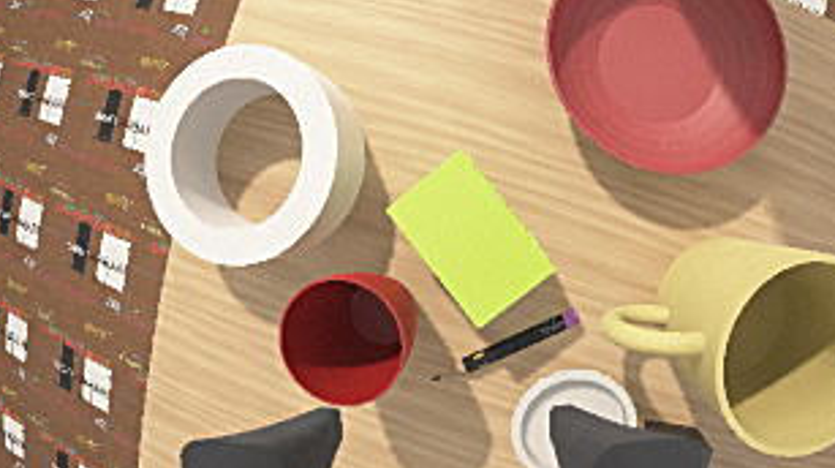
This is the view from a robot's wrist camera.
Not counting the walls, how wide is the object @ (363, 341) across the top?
5.3 centimetres
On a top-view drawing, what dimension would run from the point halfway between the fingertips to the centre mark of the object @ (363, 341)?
5.4 centimetres
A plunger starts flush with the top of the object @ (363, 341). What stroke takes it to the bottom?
7.3 centimetres
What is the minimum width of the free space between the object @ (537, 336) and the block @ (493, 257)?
1.7 centimetres
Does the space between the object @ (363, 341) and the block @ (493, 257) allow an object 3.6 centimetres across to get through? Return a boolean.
False
